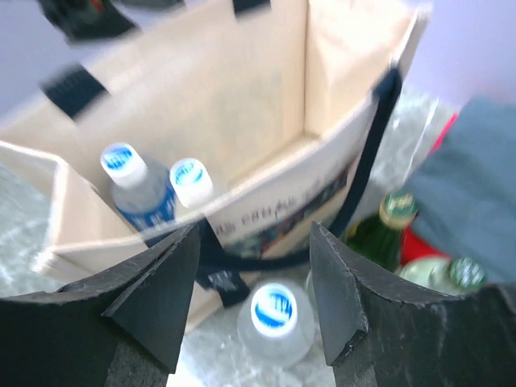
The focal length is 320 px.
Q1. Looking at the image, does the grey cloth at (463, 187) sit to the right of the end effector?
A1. Yep

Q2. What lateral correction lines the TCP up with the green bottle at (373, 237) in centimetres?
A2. 10.7 cm to the right

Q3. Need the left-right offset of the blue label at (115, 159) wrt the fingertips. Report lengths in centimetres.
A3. 12.3 cm to the left

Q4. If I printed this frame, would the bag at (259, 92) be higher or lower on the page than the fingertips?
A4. Higher

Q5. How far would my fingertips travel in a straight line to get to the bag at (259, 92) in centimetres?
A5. 28.4 cm

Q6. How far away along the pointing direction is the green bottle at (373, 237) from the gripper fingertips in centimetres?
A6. 7.6 cm

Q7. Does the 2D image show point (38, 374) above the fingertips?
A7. Nope

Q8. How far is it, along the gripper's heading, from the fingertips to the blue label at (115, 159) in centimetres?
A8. 11.2 cm

